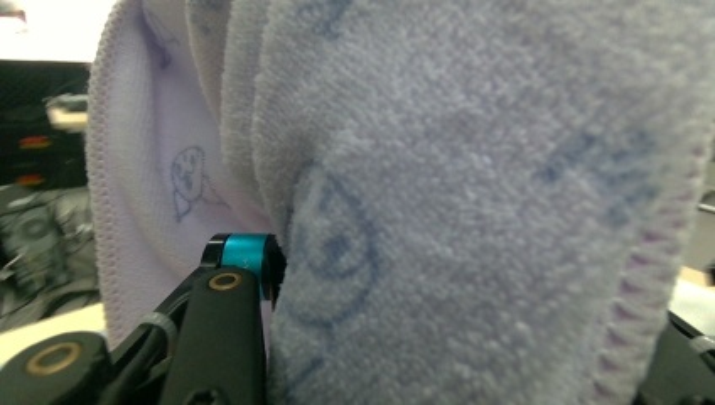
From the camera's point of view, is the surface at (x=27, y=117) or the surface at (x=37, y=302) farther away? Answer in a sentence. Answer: For the surface at (x=37, y=302) versus the surface at (x=27, y=117), the deeper object is the surface at (x=27, y=117).
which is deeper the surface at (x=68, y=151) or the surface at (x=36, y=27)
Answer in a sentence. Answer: Out of the surface at (x=68, y=151) and the surface at (x=36, y=27), the one further from the camera is the surface at (x=68, y=151).
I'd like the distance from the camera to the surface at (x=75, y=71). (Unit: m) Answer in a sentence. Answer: The distance from the camera to the surface at (x=75, y=71) is 1.59 m.
